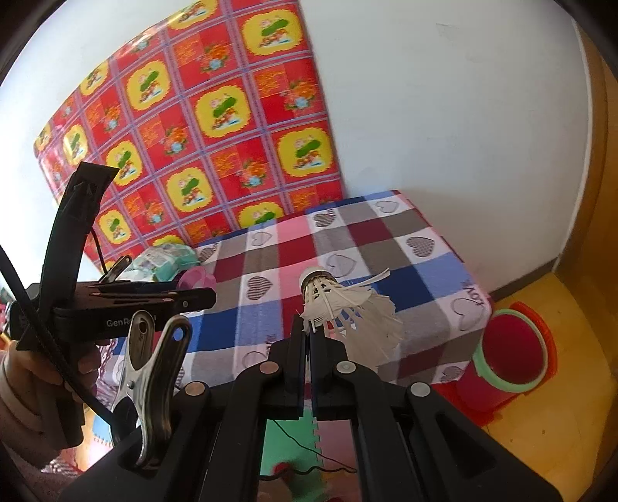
If I'm looking through this camera, how far away is pixel column 221, row 275 (metres)? Roughly is fine. Answer in a sentence. Answer: The depth of pixel column 221, row 275 is 0.47 metres.
depth of pixel column 223, row 126
Measure in metres. Roughly is fine. Answer in a sentence. Answer: In this image, the depth of pixel column 223, row 126 is roughly 0.43 metres.
Pixel column 221, row 275 and pixel column 473, row 365: distance (metres)? Roughly is fine. Answer in a sentence. Answer: From pixel column 221, row 275 to pixel column 473, row 365 it is 0.63 metres.
Depth-wise, how much farther is pixel column 333, row 426 than pixel column 211, row 133 (metres)? Roughly is fine. Answer in a sentence. Answer: The depth gap between pixel column 211, row 133 and the farther pixel column 333, row 426 is 0.35 metres.
